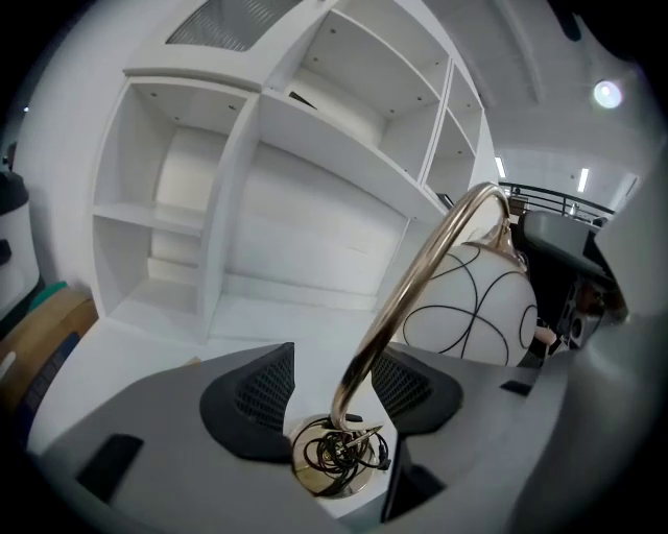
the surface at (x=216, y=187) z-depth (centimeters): 20
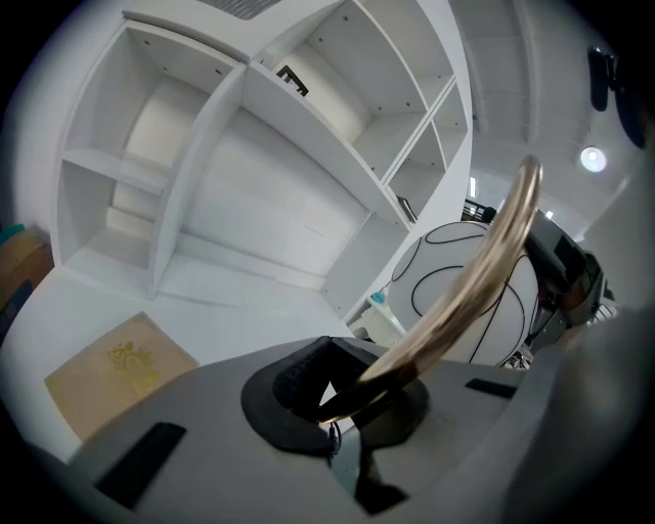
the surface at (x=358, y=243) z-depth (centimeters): 75
